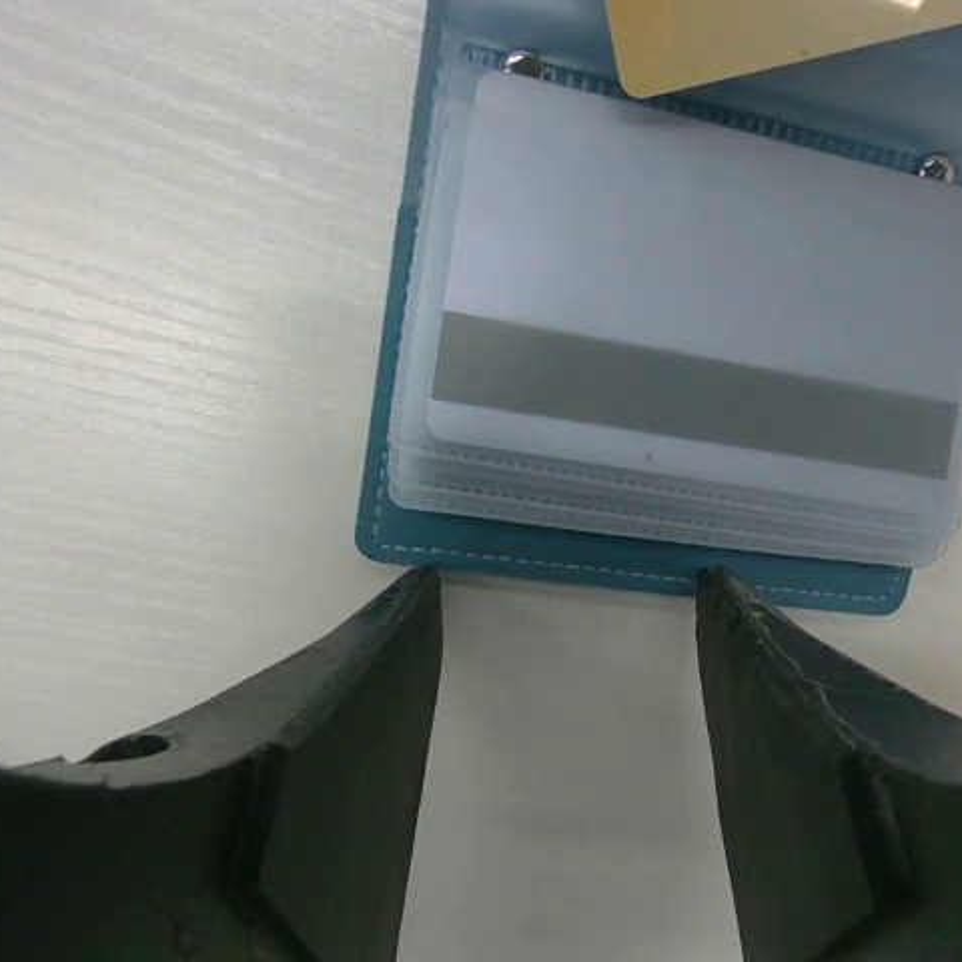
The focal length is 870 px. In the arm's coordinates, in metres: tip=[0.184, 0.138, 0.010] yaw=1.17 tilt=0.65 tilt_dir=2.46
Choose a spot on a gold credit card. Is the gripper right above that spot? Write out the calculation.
Gold credit card: pixel (712, 49)
Going straight down, the gripper lands at: (565, 581)
Offset right in the picture ≈ 0.020 m
Offset up in the picture ≈ 0.082 m
Picture right, in the arm's axes = (cos(yaw), sin(yaw)) = (cos(1.17), sin(1.17)) = (0.390, 0.921)
Picture up, in the arm's axes = (-sin(yaw), cos(yaw)) = (-0.921, 0.390)
Move = offset right × picture right + offset up × picture up = 0.020 × (0.390, 0.921) + 0.082 × (-0.921, 0.390) = (-0.068, 0.050) m
New position = tip + move = (0.184, 0.138) + (-0.068, 0.050) = (0.116, 0.188) m
Distance to move = √((-0.068)² + 0.050²) = 0.084 m
Lined up (within 0.02 m)? 0.084 ≥ 0.02, so no
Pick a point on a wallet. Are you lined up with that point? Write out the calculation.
Wallet: pixel (700, 261)
Going straight down, the gripper lands at: (565, 581)
Offset right in the picture ≈ 0.020 m
Offset up in the picture ≈ 0.054 m
Picture right, in the arm's axes = (cos(yaw), sin(yaw)) = (cos(1.17), sin(1.17)) = (0.390, 0.921)
Picture up, in the arm's axes = (-sin(yaw), cos(yaw)) = (-0.921, 0.390)
Move = offset right × picture right + offset up × picture up = 0.020 × (0.390, 0.921) + 0.054 × (-0.921, 0.390) = (-0.042, 0.039) m
New position = tip + move = (0.184, 0.138) + (-0.042, 0.039) = (0.142, 0.177) m
Distance to move = √((-0.042)² + 0.039²) = 0.057 m
Lined up (within 0.02 m)? 0.057 ≥ 0.02, so no
